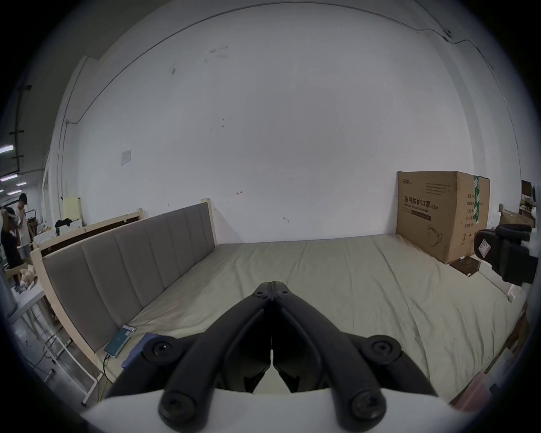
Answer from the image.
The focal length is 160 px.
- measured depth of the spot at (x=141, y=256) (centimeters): 53
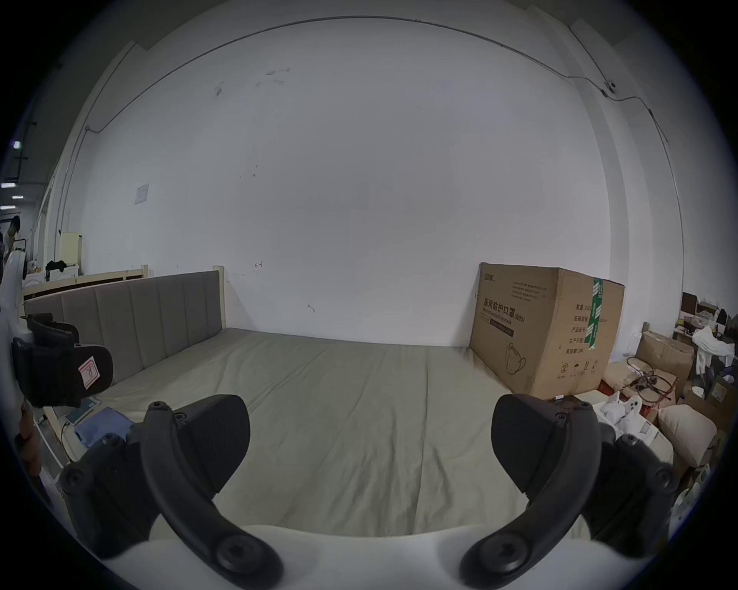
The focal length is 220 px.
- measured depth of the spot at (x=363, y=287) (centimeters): 115
